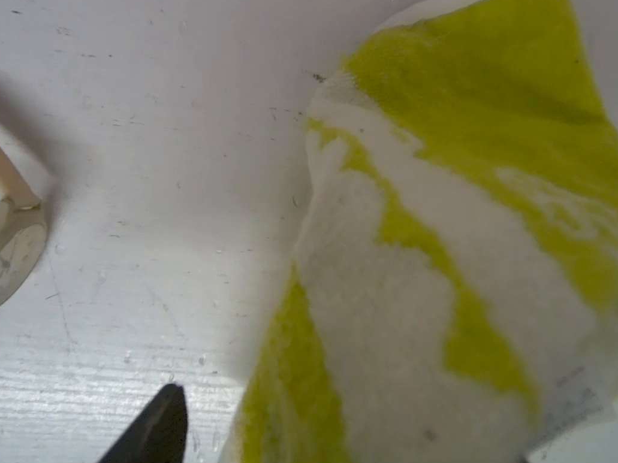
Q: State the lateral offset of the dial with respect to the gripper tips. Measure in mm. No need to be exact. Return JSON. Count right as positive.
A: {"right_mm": -94}
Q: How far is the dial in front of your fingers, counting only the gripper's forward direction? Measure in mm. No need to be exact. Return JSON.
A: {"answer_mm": 38}
